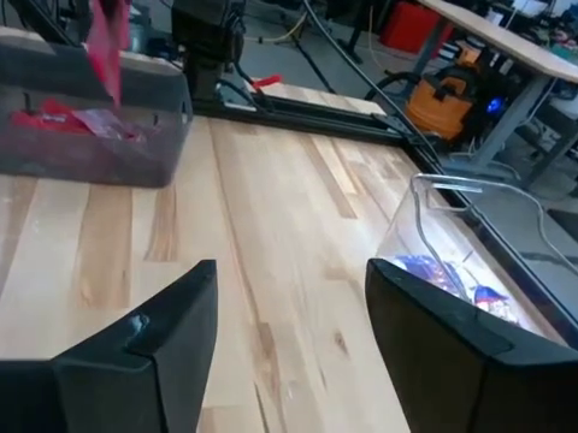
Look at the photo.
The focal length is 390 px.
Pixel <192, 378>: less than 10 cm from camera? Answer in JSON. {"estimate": true}
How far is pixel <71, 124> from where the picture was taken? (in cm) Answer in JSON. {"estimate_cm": 40.5}
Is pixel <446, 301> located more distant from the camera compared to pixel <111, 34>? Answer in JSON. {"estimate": false}
